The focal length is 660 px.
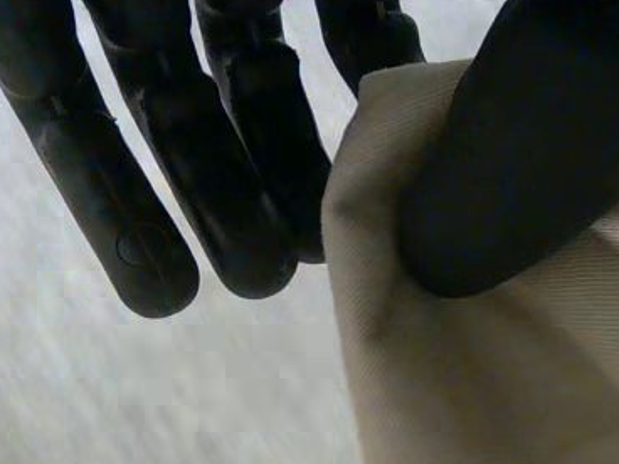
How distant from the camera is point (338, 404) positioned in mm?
819

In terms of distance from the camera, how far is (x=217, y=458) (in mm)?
722

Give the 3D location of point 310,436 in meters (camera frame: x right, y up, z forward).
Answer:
(0.001, -0.248, 0.781)

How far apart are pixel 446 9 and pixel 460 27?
0.041 metres

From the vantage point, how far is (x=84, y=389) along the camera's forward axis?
2.296ft

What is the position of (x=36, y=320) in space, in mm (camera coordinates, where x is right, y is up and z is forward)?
(-294, -96, 714)

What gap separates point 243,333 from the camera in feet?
2.655

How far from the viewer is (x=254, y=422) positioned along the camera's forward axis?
0.760 meters

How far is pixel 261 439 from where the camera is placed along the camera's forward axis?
0.753 meters

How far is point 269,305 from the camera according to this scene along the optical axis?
846mm

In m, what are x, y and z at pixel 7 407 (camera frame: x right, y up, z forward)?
(-0.304, -0.178, 0.659)

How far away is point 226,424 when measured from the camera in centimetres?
74.5

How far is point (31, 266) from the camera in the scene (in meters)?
0.741
